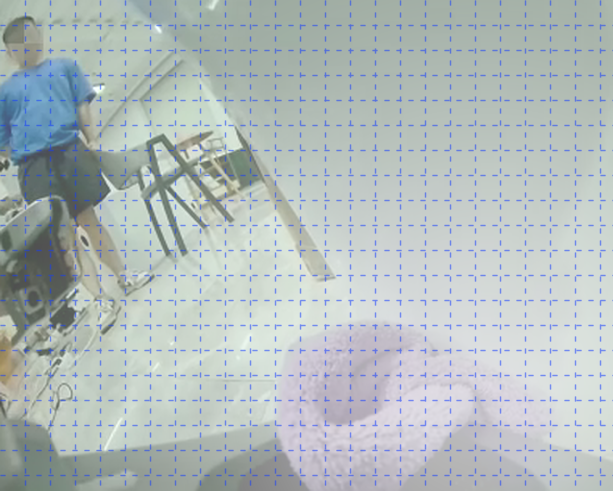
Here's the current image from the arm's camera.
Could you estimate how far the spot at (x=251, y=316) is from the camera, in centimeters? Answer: roughly 50.8 cm
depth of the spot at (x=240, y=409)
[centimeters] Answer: roughly 30.7 cm
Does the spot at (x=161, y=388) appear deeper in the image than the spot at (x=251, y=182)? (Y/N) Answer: N
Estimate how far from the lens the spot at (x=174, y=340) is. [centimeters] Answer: roughly 58.7 cm
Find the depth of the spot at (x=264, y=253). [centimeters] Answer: roughly 80.9 cm
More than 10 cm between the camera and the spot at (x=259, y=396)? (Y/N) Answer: Y
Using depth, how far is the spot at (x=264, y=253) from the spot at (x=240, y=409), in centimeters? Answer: roughly 54.2 cm
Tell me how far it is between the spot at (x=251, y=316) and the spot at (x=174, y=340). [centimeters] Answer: roughly 25.5 cm
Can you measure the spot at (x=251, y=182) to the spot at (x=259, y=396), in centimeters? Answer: roughly 346.1 cm
